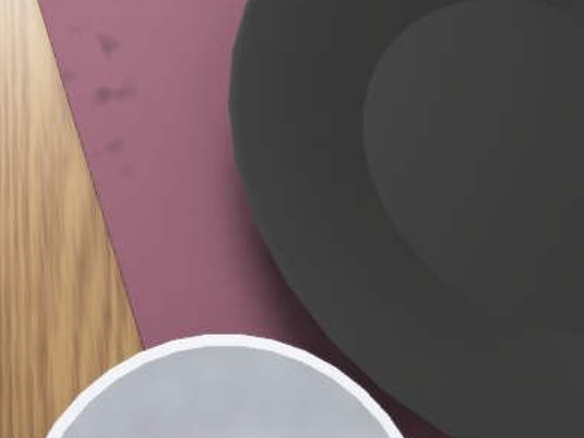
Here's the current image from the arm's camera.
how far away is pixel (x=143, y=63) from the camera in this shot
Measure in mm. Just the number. 271
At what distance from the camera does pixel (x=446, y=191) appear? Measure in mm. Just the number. 274
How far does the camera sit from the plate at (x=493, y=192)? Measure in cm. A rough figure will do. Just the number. 28
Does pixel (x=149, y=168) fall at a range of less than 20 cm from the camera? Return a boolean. false
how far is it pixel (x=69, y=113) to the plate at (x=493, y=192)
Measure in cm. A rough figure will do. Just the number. 15
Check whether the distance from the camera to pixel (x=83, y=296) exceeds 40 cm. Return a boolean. false
